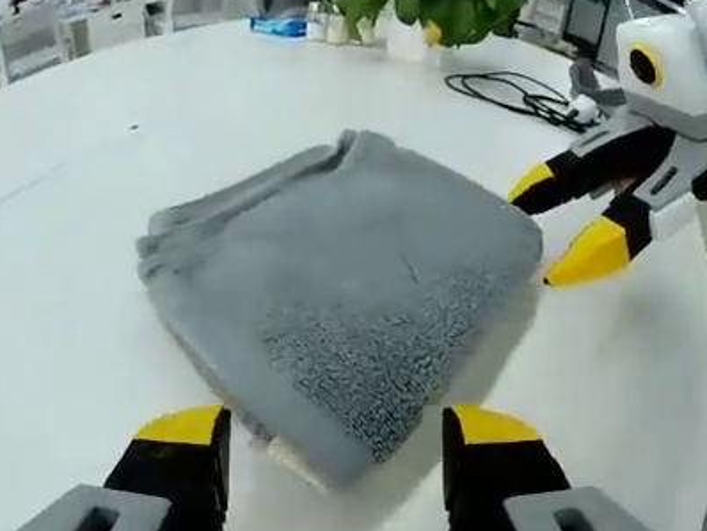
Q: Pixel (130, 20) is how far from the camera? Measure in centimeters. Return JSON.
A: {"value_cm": 177.8}
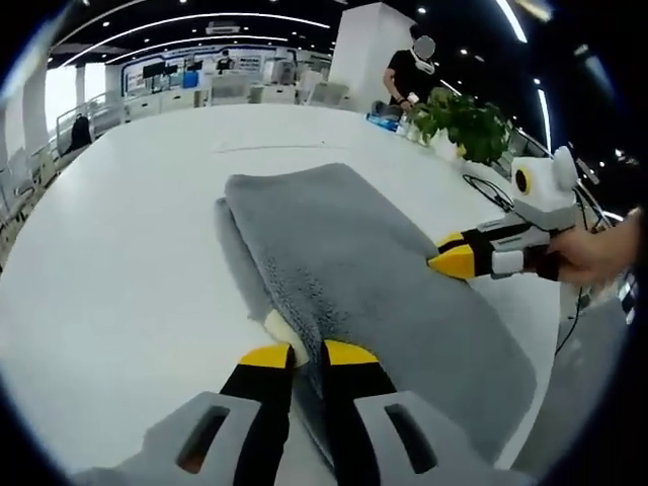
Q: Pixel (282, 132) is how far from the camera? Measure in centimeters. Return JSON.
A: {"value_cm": 44.0}
